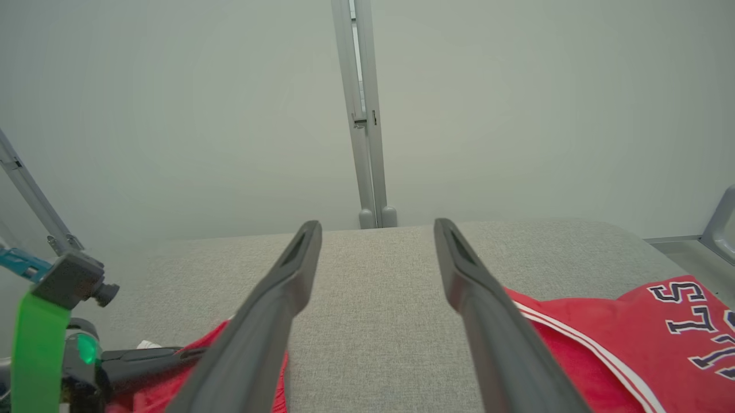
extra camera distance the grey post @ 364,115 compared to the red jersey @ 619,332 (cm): 44
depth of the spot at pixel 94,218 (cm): 85
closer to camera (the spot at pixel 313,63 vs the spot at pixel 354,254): spot at pixel 354,254
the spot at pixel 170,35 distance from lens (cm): 61
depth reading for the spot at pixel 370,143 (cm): 71
